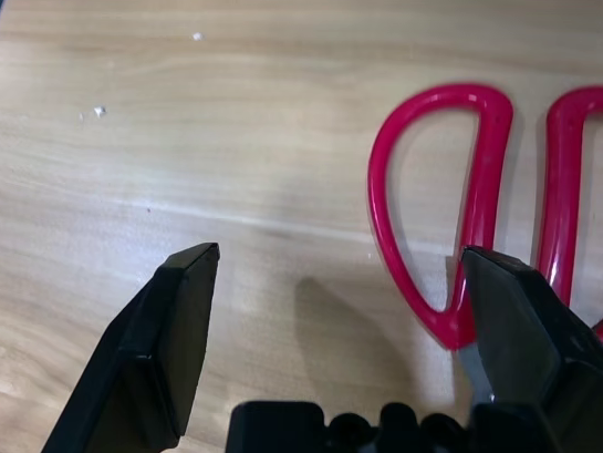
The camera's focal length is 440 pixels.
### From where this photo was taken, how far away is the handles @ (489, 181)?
It's roughly 13.1cm from the lens.

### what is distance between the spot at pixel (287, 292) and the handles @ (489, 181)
Looks like 7.3cm.

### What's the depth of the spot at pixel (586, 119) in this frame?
13.4cm or so.

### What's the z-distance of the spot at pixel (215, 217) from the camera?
15.8cm or so.

